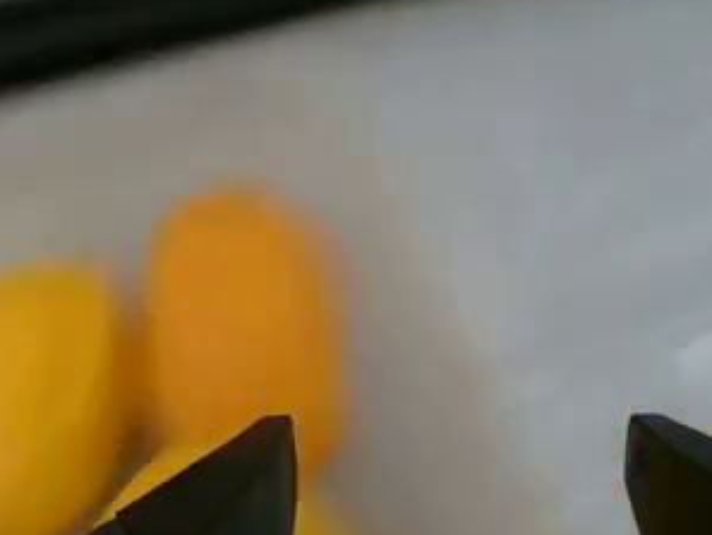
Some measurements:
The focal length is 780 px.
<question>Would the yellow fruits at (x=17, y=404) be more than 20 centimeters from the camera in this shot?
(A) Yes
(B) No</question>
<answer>B</answer>
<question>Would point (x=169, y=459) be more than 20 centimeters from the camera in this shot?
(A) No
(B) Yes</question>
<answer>A</answer>
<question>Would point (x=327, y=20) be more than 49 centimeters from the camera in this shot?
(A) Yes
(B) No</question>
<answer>B</answer>
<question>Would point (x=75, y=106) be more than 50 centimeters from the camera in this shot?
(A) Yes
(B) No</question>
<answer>B</answer>
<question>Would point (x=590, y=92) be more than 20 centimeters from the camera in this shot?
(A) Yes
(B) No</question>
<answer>A</answer>
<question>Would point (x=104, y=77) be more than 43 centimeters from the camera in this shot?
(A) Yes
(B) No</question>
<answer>B</answer>
